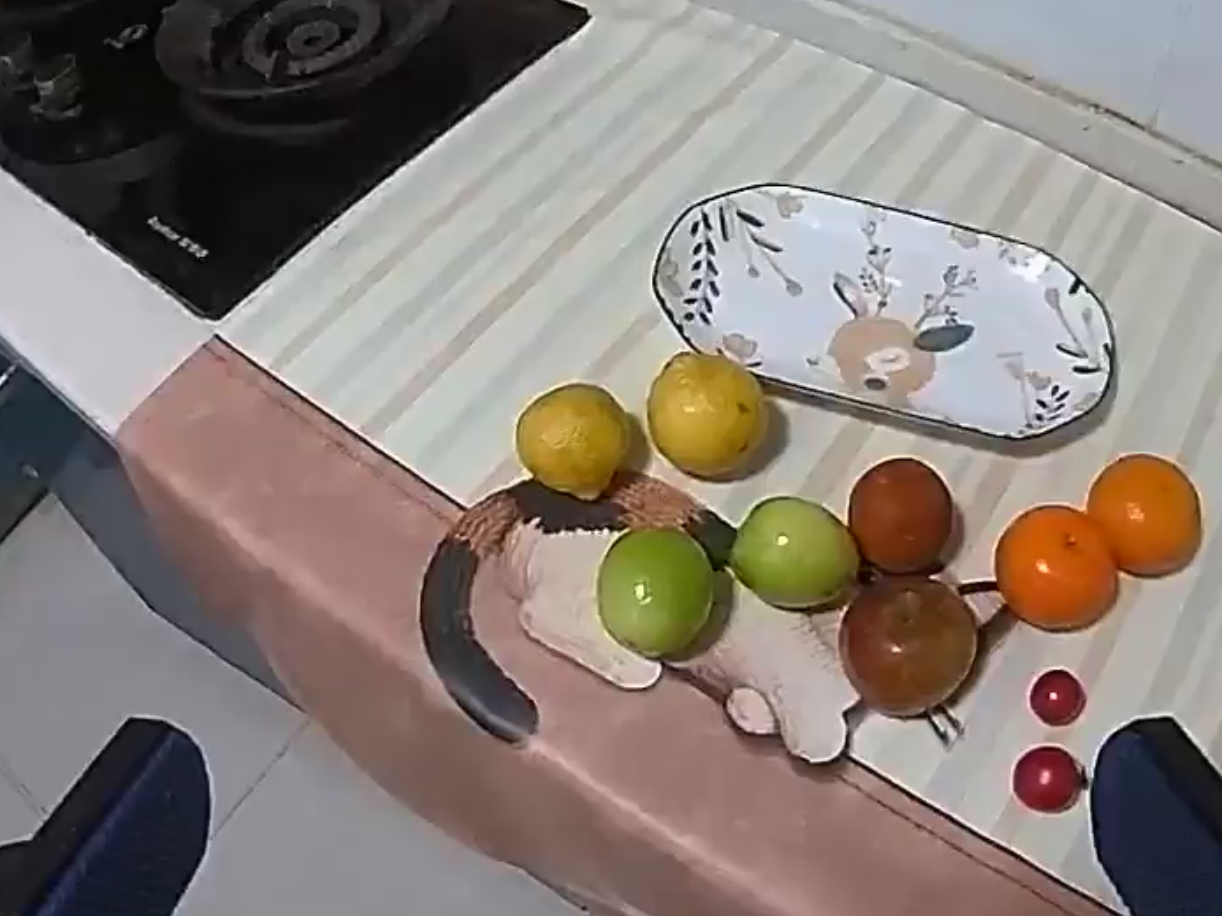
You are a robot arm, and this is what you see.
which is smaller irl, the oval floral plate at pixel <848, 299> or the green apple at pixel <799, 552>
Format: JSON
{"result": "green apple"}
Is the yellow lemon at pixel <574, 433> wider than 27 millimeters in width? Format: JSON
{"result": true}
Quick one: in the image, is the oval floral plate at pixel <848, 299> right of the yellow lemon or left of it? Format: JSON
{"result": "right"}
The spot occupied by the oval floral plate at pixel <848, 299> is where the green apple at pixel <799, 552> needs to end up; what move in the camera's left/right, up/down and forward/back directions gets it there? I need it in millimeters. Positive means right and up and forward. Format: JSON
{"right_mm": 51, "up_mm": 135, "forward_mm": 142}
